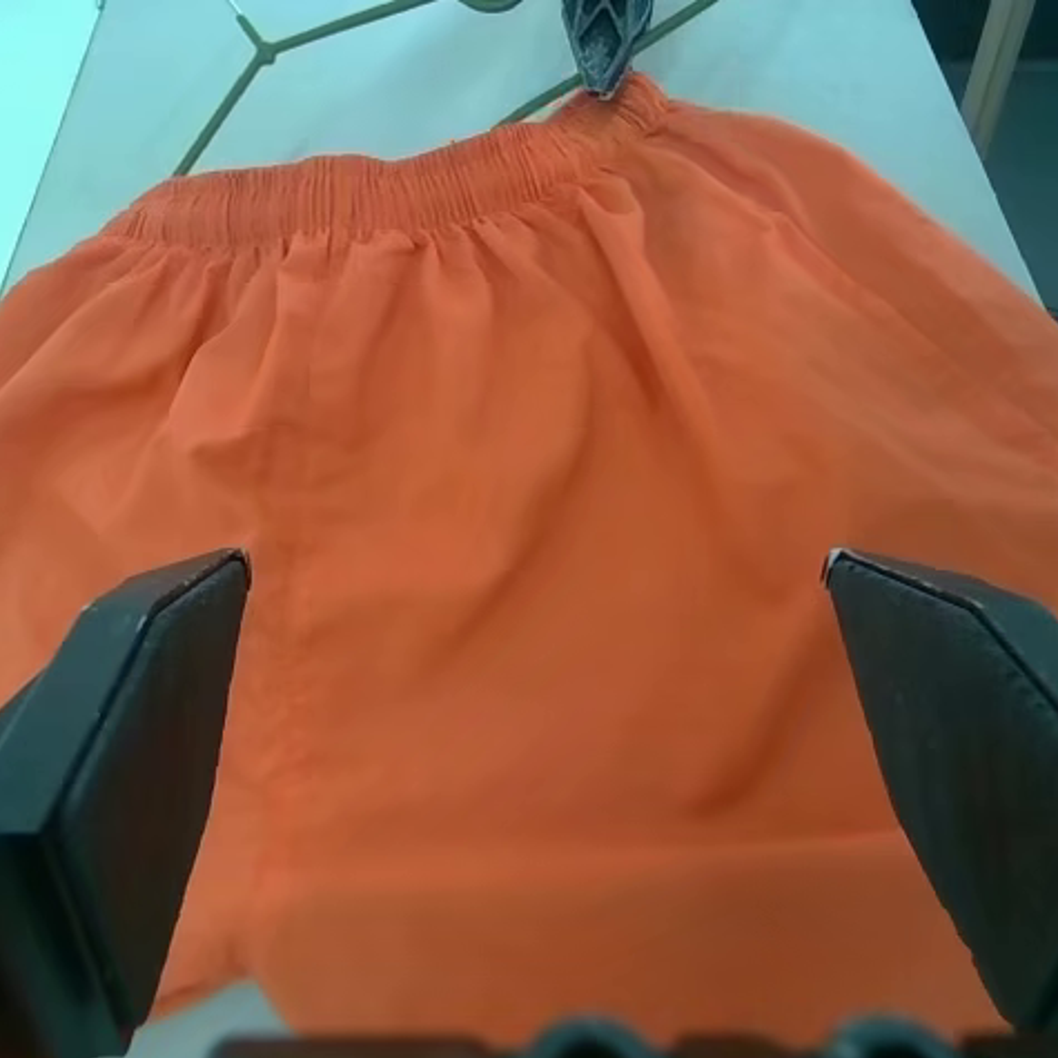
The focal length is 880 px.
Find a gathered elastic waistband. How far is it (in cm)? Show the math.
Pixel: (502, 168)
Edges: (148, 239), (660, 122)
Apparent size = √((660 - 148)² + (239 - 122)²) = 525 px
Physical size ≈ 18.0 cm
Depth = focal length · physical size / apparent size = 880 · 18.0 / 525 = 30.2 cm
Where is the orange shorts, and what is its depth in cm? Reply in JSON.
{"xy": [535, 402], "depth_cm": 24.6}
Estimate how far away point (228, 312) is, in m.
0.29
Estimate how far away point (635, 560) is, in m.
0.23
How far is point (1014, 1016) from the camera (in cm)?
7.1
